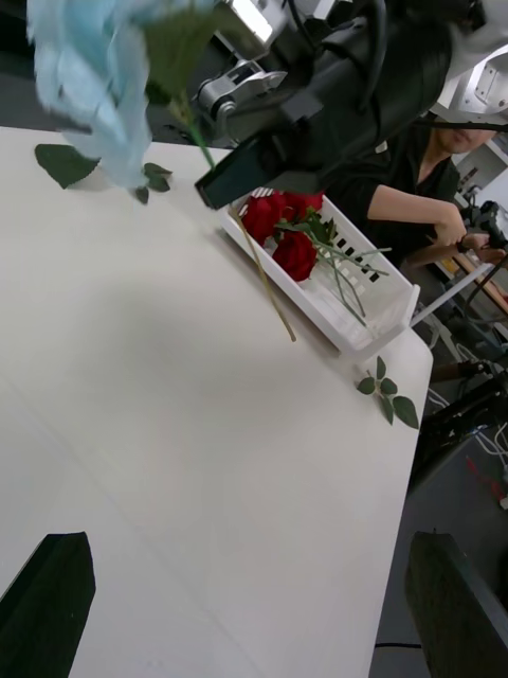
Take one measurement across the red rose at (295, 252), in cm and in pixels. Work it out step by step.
True size ≈ 7.1 cm
Edge pixels: (282, 239), (311, 269)
Size in the image = √((311 - 282)² + (269 - 239)²) = 42 px
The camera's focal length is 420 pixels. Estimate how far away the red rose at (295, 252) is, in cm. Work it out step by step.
Distance = focal length × true size / size in the image = 420 × 7.1 / 42 = 71.0 cm
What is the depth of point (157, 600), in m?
0.300
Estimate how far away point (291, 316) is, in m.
0.694
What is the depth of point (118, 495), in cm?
33.1
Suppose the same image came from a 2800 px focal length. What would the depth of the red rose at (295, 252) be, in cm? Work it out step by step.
Distance = focal length × true size / size in the image = 2800 × 7.1 / 42 = 473.3 cm
